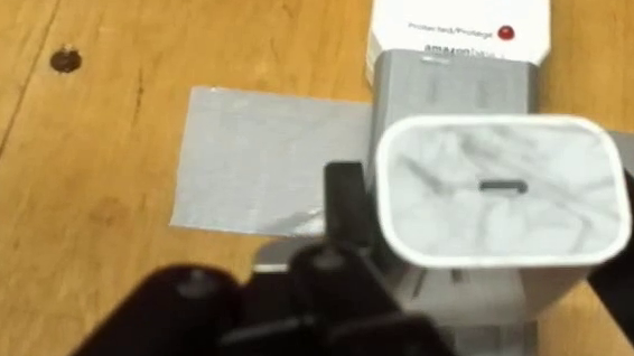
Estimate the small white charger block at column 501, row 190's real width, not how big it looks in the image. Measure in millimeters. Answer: Maybe 43 millimeters.
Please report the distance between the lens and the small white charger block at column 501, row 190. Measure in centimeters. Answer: The small white charger block at column 501, row 190 sits about 14.3 centimeters away.
